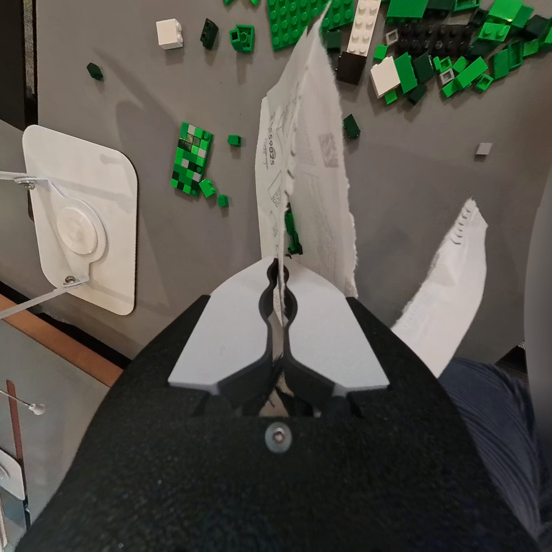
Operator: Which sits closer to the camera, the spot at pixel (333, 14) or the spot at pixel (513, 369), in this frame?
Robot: The spot at pixel (333, 14), I think.
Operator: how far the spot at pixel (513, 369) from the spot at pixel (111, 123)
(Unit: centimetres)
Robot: Straight line: 51.4 centimetres.
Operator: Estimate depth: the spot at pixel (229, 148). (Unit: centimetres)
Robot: Around 23.3 centimetres.
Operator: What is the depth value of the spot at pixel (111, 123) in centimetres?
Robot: 25.6 centimetres, roughly.
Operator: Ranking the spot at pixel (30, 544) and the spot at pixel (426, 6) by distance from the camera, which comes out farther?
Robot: The spot at pixel (426, 6) is further.
